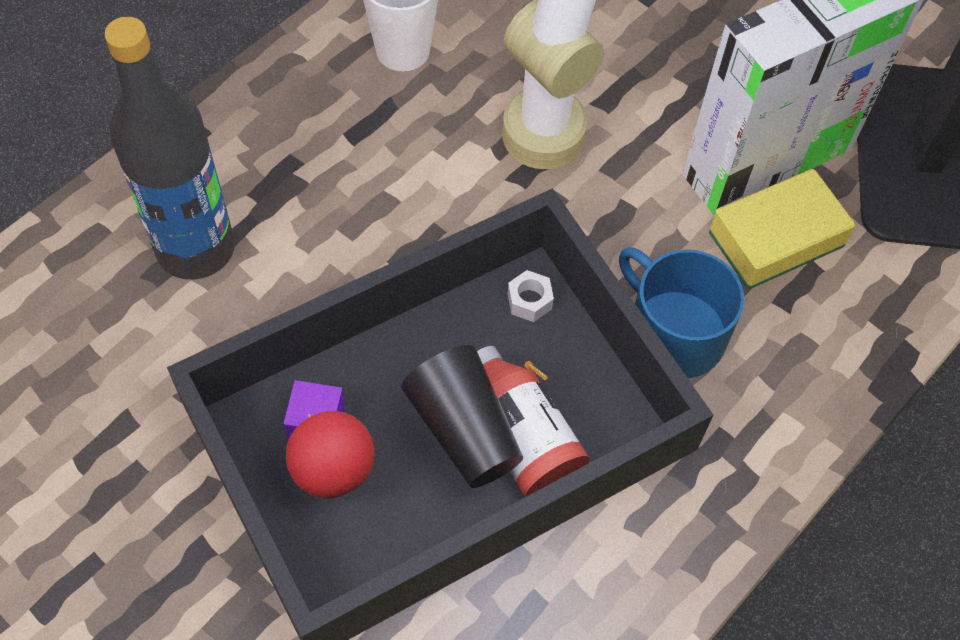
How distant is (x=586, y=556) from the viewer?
106.6cm

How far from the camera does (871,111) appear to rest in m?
1.29

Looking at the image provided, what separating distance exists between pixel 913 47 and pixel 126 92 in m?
0.83

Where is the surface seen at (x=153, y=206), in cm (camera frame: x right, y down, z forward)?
(-28.0, -9.7, 107.8)

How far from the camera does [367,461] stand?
102.0 cm

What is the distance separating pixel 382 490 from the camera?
1087mm

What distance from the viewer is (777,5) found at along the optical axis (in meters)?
1.07

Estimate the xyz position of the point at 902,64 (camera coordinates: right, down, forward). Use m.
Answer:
(0.448, -0.271, 1.333)

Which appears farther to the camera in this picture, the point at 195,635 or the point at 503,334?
the point at 503,334

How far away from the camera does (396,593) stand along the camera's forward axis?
99.1 cm

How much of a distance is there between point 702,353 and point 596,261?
124 millimetres

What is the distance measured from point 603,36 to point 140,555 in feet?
2.33

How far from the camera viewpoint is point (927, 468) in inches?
74.57

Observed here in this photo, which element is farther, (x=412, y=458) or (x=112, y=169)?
(x=112, y=169)

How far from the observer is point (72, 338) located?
45.36 inches

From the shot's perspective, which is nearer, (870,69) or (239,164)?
(870,69)

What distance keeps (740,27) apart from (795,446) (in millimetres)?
369
